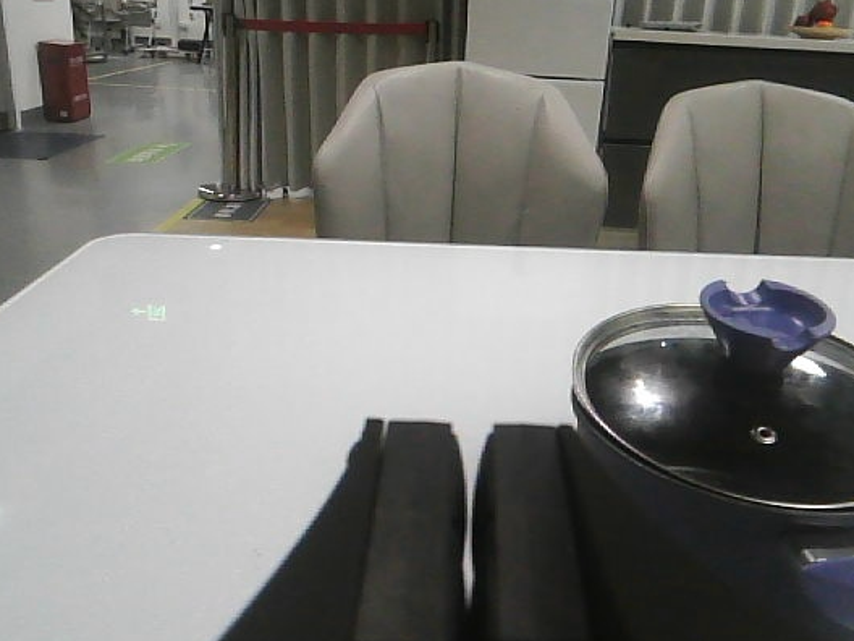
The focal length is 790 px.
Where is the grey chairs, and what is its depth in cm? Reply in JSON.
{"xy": [458, 159], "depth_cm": 136.5}
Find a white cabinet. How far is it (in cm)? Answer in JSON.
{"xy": [544, 5], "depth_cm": 298.1}
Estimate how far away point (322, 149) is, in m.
1.248
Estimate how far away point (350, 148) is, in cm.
125.6
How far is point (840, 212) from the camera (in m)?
1.330
